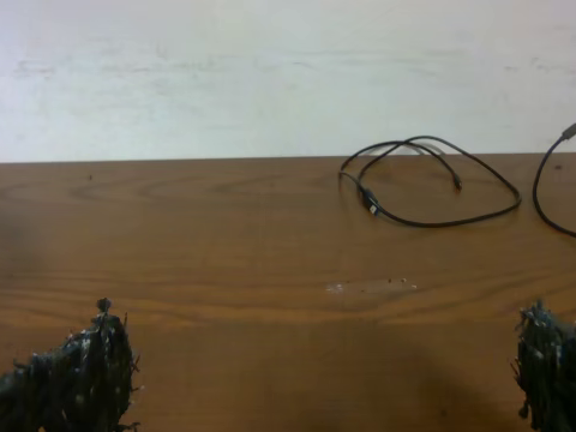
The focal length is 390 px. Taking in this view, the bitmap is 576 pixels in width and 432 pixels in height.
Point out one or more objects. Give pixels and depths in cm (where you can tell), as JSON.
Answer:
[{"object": "white wall", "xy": [295, 60], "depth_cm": 54.4}, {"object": "looped cable", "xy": [429, 180]}]

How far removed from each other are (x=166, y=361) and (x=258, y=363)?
71 millimetres

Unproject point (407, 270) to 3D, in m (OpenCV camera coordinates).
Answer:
(0.116, 0.053, 0.369)

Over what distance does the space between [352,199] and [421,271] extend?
0.505ft

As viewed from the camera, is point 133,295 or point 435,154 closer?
point 133,295

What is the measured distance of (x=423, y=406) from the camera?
253 millimetres

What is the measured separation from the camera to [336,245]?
412 millimetres

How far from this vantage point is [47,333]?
13.27 inches

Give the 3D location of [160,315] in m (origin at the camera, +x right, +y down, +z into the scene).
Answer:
(-0.110, 0.086, 0.345)

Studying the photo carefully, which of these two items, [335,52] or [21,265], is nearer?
[21,265]

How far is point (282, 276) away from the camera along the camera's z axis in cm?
37.6

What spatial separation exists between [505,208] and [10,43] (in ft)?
2.283

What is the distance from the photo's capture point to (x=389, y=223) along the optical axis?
44.1cm

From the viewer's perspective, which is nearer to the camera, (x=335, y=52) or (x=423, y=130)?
(x=335, y=52)

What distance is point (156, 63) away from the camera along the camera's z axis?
561 mm

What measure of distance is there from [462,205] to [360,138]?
197 millimetres

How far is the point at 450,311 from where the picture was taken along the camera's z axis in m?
0.322

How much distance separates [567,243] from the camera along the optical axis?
1.268 ft
